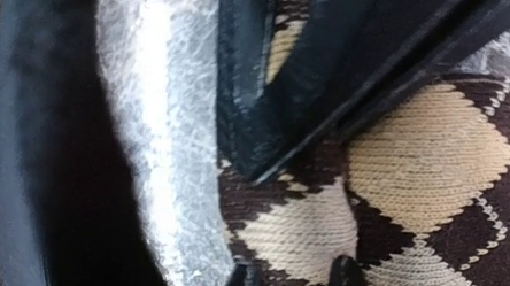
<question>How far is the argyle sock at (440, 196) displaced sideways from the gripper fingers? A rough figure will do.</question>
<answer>Right: 3 cm.</answer>
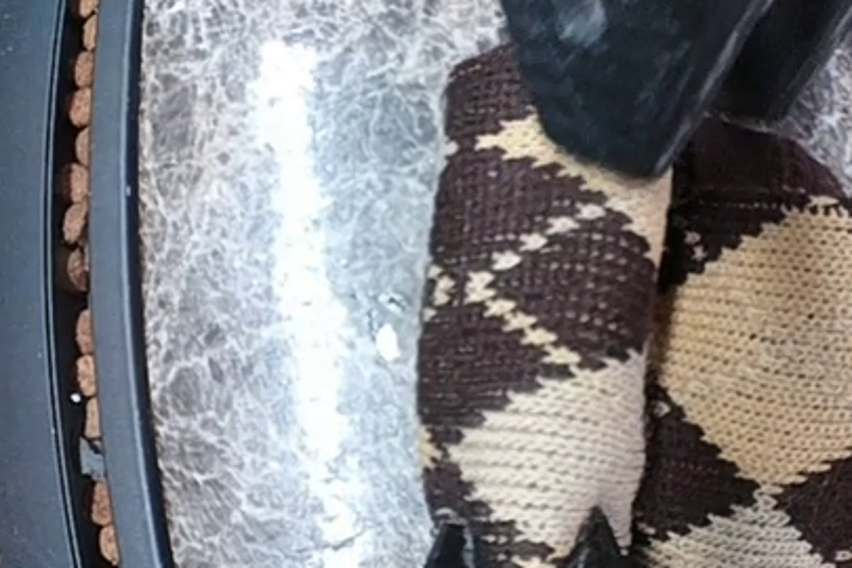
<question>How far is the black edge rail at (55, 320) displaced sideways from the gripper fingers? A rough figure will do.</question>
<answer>Left: 8 cm.</answer>
